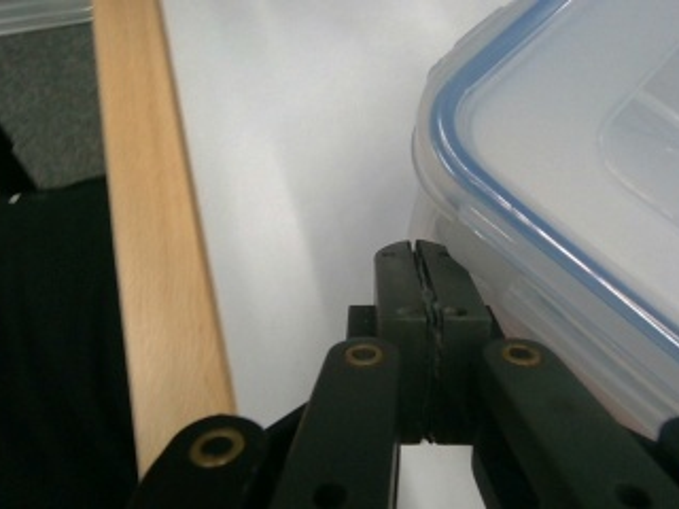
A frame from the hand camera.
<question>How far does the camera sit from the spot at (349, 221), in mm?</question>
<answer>It's roughly 157 mm from the lens.</answer>
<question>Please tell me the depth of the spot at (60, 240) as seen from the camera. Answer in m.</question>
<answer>Somewhere near 0.269 m.</answer>
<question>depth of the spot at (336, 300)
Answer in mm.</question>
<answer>Close to 140 mm.</answer>
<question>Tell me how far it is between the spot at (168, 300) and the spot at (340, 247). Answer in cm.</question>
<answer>~5.7 cm</answer>
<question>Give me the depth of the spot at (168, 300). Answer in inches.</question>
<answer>I'd estimate 5.9 in.</answer>
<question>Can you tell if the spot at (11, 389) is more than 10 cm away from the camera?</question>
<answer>Yes.</answer>
